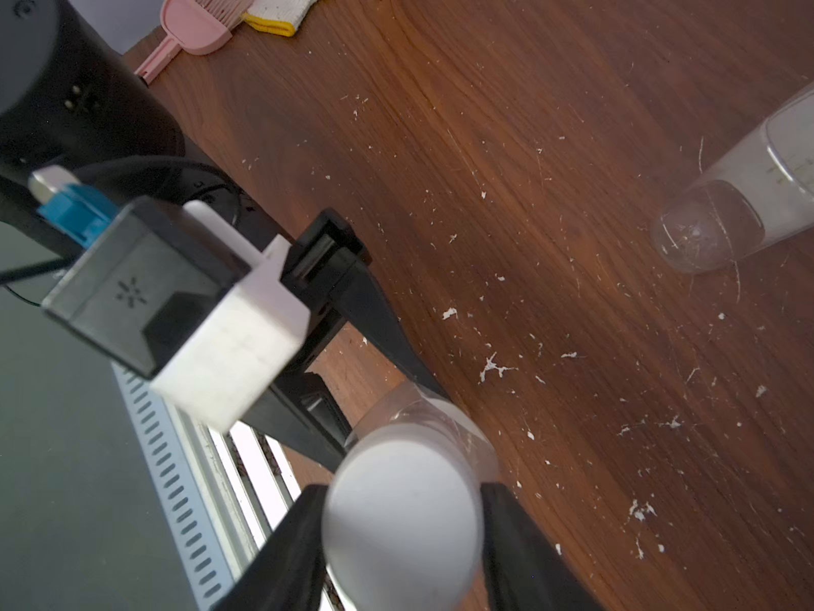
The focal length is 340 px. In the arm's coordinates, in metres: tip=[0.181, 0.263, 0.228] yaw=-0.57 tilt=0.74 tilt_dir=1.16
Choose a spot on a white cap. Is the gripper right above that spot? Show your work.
White cap: pixel (401, 518)
Going straight down, the gripper lands at: (392, 502)
Offset right in the picture ≈ 0.004 m
Offset up in the picture ≈ 0.000 m
Picture right, in the arm's axes = (cos(yaw), sin(yaw)) = (cos(-0.57), sin(-0.57)) = (0.842, -0.540)
Picture up, in the arm's axes = (-sin(yaw), cos(yaw)) = (0.540, 0.842)
Move = offset right × picture right + offset up × picture up = 0.004 × (0.842, -0.540) + 0.000 × (0.540, 0.842) = (0.003, -0.002) m
Target = tip + move = (0.181, 0.263) + (0.003, -0.002) = (0.184, 0.261) m
Length of the move = √(0.003² + (-0.002)²) = 0.004 m
Lined up (within 0.02 m)? 0.004 < 0.02, so yes
